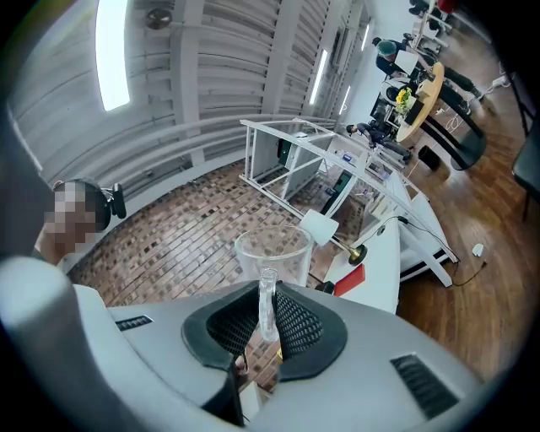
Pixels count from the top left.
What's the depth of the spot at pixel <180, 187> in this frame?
around 128.1 centimetres
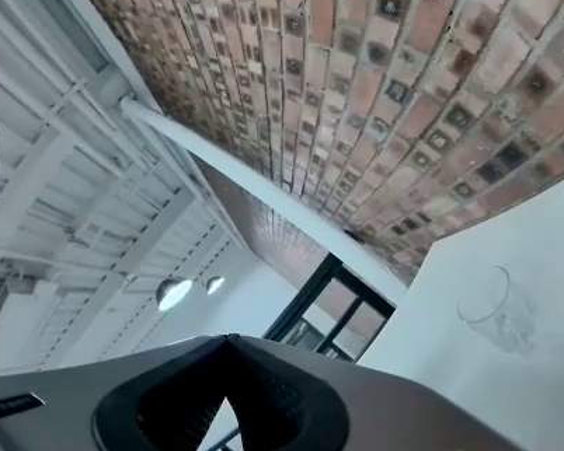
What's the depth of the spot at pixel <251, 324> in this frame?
around 464.4 centimetres
